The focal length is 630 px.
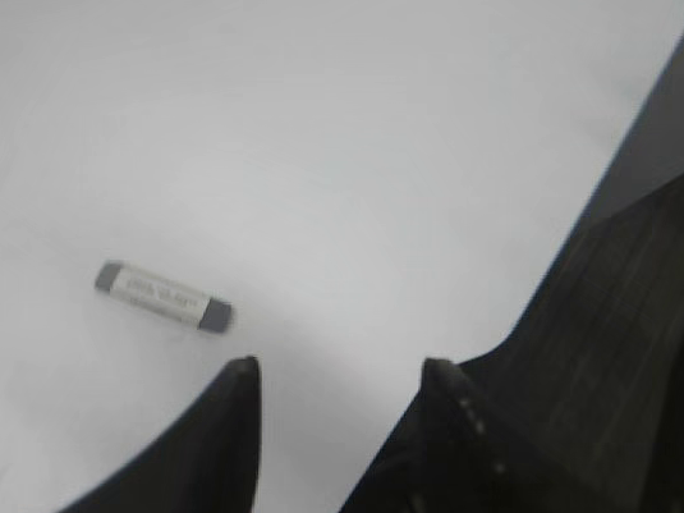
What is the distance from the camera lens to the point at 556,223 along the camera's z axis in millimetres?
371

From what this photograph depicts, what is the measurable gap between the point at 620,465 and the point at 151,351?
3.665ft

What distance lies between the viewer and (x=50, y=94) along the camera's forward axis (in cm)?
32.2

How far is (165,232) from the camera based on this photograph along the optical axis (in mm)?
311

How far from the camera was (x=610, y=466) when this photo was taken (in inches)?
46.12

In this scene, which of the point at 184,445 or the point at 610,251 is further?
the point at 610,251

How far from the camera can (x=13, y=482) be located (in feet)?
0.85

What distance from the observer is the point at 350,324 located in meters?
0.32

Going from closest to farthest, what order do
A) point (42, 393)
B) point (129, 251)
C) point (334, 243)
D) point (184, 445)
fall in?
point (184, 445) → point (42, 393) → point (129, 251) → point (334, 243)

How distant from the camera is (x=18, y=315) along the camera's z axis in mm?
281

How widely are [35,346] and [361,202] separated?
17.5 centimetres

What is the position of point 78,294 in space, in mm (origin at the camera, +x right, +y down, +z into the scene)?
(-122, 18, 291)

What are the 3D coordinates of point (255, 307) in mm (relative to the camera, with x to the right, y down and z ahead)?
(-43, 25, 309)

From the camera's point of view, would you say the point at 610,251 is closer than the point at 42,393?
No

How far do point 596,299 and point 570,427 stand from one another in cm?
26.1

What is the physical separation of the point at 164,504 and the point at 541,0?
441 mm

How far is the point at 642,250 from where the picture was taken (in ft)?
4.38
